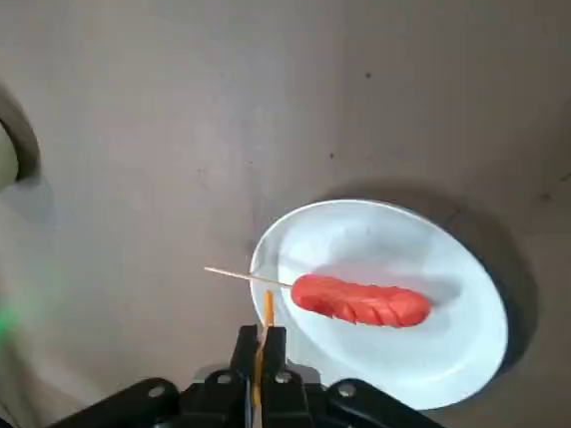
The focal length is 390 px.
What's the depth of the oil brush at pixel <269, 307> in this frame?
18.9 centimeters, roughly.
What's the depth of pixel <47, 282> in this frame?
51.9 centimeters, roughly.
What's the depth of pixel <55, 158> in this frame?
39.1 centimeters, roughly.
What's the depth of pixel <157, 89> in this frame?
29.5 centimeters, roughly.
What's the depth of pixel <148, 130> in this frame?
31.8 centimeters, roughly.
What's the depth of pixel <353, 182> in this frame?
25.8 centimeters, roughly.
